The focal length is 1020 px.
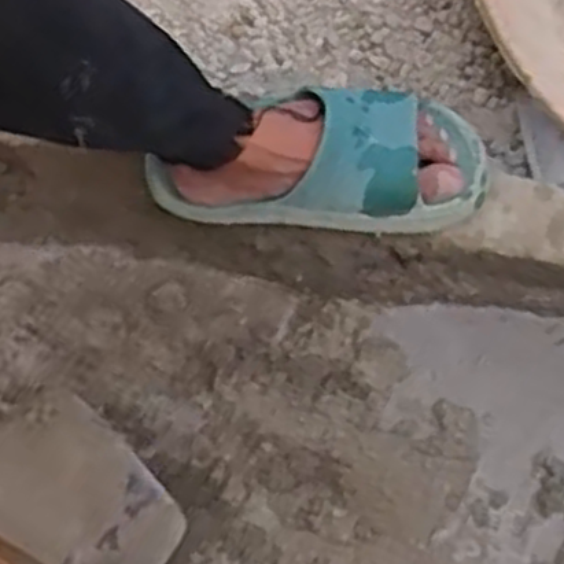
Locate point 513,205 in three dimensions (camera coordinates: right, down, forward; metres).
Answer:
(0.206, -0.068, 0.892)

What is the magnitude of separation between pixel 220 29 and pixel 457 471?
488 millimetres

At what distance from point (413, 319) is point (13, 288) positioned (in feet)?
1.291

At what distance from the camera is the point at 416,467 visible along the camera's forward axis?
0.931 meters

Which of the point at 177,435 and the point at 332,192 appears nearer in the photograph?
the point at 332,192

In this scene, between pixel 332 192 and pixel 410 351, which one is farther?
pixel 410 351

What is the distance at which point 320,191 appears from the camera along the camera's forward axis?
0.863 metres

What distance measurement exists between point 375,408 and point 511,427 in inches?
4.95

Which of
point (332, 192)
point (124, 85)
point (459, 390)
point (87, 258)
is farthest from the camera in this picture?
point (87, 258)

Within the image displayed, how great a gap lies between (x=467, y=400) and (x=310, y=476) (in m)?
0.157

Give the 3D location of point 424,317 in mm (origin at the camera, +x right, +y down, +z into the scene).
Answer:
(136, 34, 974)

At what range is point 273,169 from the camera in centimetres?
85.3

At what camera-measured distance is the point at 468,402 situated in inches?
37.28

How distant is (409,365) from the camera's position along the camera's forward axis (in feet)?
3.168

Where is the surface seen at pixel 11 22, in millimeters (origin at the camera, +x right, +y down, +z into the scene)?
(-178, -172, 691)

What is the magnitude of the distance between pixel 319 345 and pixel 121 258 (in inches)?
8.54

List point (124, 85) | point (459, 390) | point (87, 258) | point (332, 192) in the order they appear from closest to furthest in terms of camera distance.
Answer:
point (124, 85) → point (332, 192) → point (459, 390) → point (87, 258)

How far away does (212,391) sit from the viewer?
989 mm

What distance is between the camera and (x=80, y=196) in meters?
1.014

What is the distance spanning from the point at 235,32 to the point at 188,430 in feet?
1.280

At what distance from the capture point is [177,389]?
99.5 centimetres

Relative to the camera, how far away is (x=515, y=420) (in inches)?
36.83

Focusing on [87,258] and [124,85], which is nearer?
[124,85]
